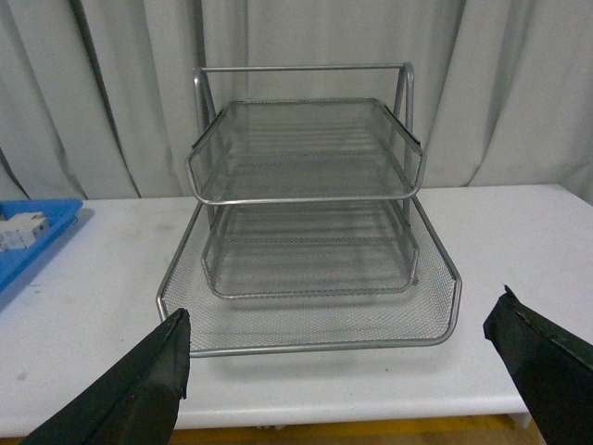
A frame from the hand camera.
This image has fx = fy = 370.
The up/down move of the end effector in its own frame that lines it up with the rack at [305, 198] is 0.097 m down.
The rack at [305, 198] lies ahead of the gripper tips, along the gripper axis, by 0.271 m.
